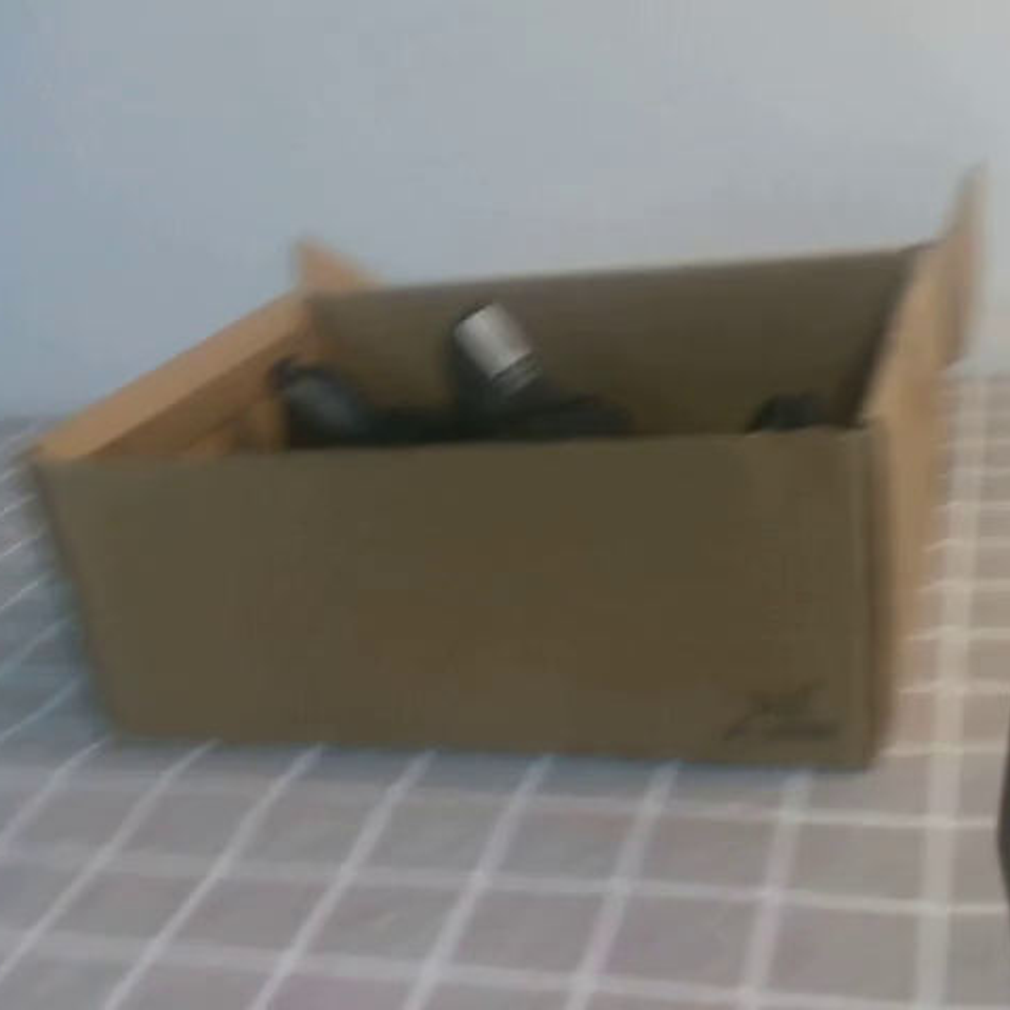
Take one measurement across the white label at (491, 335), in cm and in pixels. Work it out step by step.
True size ≈ 2.8 cm
Endpoints: (475, 311), (510, 364)
Size in pixels = √((510 - 475)² + (364 - 311)²) = 64 px
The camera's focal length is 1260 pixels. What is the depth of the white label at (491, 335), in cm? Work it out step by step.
Distance = focal length × true size / size in pixels = 1260 × 2.8 / 64 = 55.1 cm
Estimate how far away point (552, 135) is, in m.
0.760
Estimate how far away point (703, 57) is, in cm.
71.4
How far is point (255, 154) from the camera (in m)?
0.817
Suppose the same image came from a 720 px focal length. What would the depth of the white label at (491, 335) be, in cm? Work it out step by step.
Distance = focal length × true size / size in pixels = 720 × 2.8 / 64 = 31.5 cm
